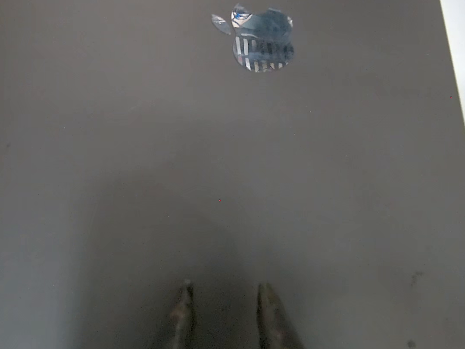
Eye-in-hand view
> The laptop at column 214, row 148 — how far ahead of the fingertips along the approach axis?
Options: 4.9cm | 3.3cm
3.3cm
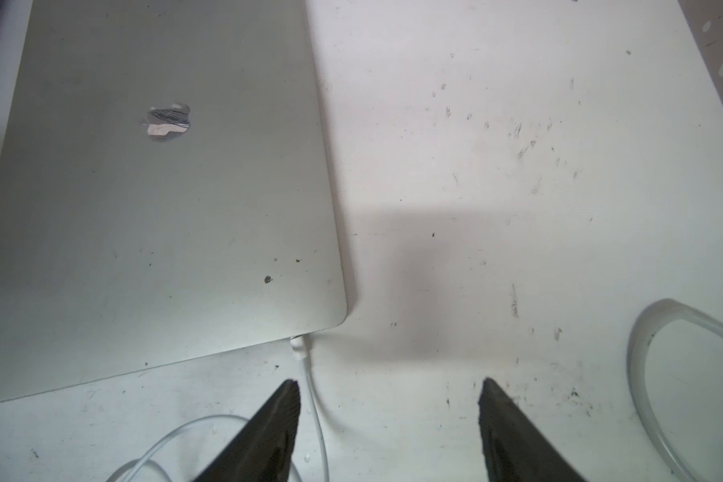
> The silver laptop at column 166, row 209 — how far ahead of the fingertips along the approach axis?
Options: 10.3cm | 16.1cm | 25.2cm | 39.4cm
10.3cm
